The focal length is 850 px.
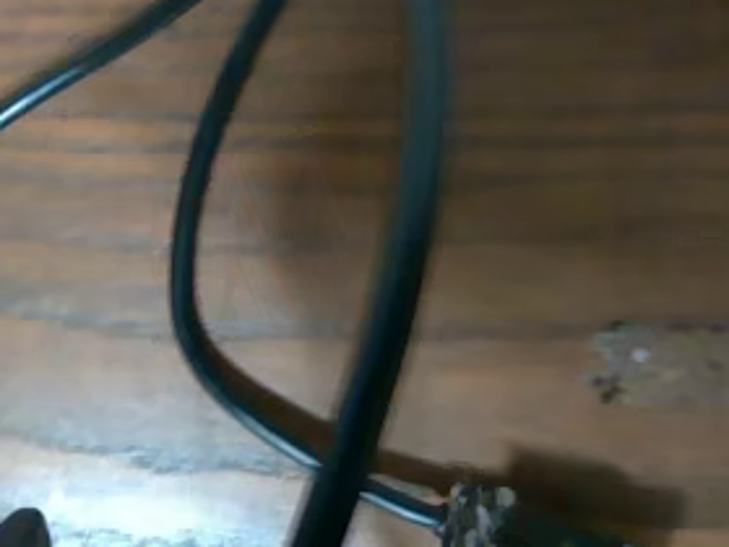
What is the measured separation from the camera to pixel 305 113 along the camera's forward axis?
0.16 m

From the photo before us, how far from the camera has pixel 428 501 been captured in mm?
165

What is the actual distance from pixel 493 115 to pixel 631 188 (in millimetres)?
28

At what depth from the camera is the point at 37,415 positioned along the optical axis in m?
0.16

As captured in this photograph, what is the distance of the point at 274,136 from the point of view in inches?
6.25

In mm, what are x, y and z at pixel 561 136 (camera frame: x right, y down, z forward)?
(35, -25, 162)

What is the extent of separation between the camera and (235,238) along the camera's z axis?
16.0cm

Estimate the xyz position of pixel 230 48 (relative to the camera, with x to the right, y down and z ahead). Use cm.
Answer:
(-2.5, -4.2, 15.7)

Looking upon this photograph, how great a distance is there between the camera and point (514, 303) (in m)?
0.16

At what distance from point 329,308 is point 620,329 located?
0.176 feet

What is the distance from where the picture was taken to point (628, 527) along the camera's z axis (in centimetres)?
16.7

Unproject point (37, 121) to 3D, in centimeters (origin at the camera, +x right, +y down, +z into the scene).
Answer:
(-6.3, -3.0, 15.6)

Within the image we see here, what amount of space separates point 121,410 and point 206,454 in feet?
0.06

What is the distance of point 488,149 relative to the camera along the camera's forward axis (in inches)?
6.34

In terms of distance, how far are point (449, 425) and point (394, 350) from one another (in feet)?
0.06

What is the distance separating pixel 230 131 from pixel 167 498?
73 mm

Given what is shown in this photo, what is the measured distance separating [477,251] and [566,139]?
0.084 feet

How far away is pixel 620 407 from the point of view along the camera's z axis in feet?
0.54
